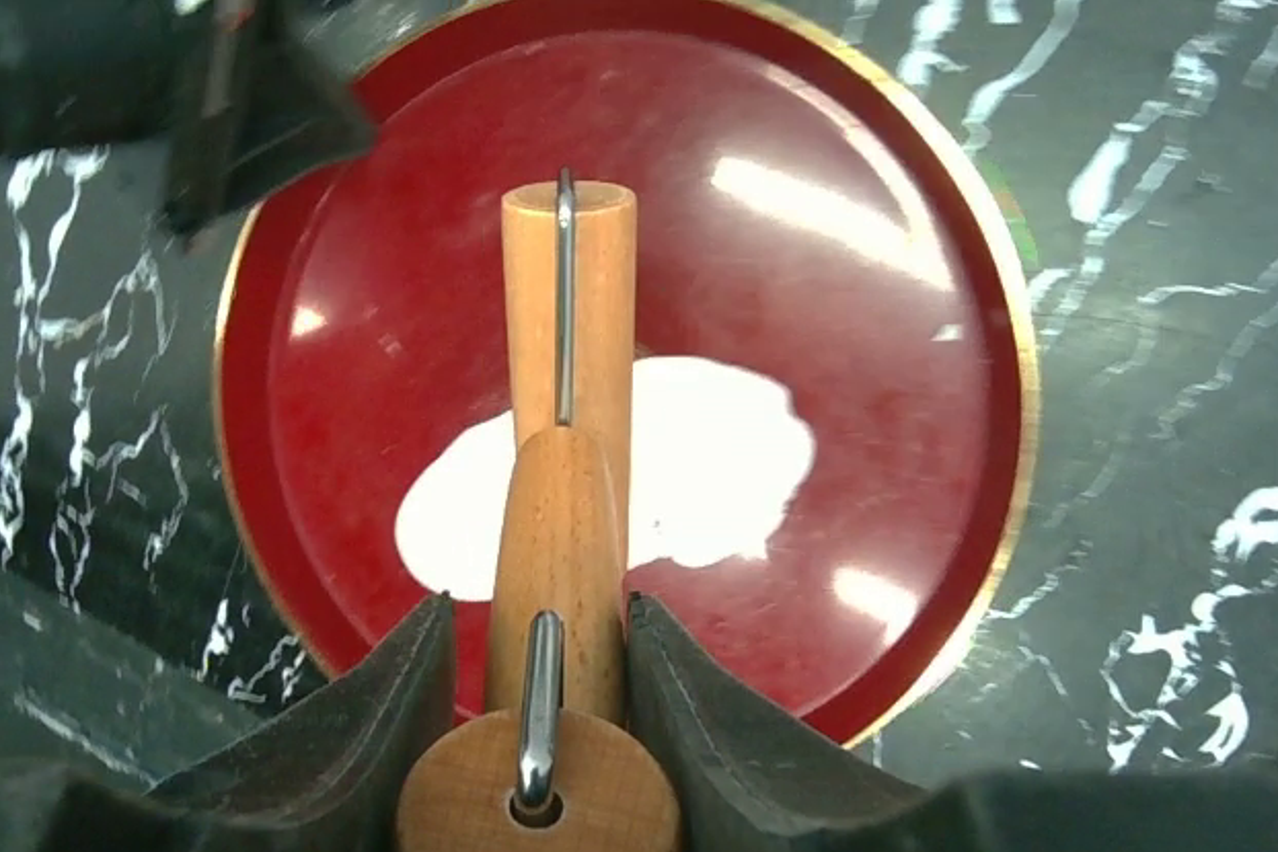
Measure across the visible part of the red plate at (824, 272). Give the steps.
Real size ≈ 29.4 cm
Opposite edges: (227, 298), (1034, 403)
Size in pixels = √((1034 − 227)² + (403 − 298)²) = 814 px
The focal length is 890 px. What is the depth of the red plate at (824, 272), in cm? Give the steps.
Depth = focal length × real size ÷ size in pixels = 890 × 29.4 ÷ 814 = 32.1 cm
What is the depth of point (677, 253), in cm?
32.4
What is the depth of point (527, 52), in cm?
32.1
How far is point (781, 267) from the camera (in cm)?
31.5
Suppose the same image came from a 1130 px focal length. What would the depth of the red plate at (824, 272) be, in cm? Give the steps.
Depth = focal length × real size ÷ size in pixels = 1130 × 29.4 ÷ 814 = 40.8 cm
